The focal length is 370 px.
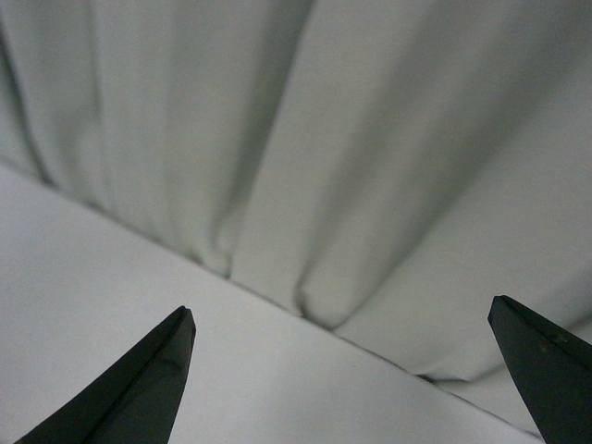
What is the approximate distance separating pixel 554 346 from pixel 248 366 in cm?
33.1

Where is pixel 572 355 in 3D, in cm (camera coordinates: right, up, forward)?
(5.5, -2.6, 7.2)

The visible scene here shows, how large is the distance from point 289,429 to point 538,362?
0.312m

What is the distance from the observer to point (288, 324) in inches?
16.09

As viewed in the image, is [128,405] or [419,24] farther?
[419,24]

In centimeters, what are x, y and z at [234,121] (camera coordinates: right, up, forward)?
(-4.3, 7.3, 25.5)

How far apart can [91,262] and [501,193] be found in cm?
38.4

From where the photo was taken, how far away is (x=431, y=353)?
333mm

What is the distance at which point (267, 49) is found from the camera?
0.219 meters

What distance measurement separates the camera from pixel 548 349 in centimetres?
7.6

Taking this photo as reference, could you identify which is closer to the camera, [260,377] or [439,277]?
[439,277]

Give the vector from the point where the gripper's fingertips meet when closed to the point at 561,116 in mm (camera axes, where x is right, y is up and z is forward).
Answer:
(121, 76, 76)

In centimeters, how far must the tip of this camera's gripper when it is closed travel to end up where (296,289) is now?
25.1

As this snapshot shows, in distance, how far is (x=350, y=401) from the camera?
37.4 centimetres

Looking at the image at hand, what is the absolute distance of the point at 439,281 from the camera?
260 millimetres

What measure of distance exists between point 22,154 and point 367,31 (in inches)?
14.88

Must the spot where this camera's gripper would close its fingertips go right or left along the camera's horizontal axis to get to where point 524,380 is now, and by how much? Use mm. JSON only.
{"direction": "right", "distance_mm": 46}

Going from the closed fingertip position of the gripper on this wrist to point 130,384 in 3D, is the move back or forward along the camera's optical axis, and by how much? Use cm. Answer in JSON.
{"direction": "back", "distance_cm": 2.8}

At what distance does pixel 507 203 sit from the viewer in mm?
209

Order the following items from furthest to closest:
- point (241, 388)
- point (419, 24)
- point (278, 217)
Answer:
point (241, 388)
point (278, 217)
point (419, 24)

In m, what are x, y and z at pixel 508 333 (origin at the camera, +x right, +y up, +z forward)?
(0.053, -0.027, 0.091)

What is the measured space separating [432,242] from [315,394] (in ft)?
0.702

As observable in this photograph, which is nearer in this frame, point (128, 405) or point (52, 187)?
point (128, 405)

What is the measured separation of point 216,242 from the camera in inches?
13.69

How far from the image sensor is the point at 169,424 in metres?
0.086

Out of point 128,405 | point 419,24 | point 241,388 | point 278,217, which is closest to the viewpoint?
point 128,405
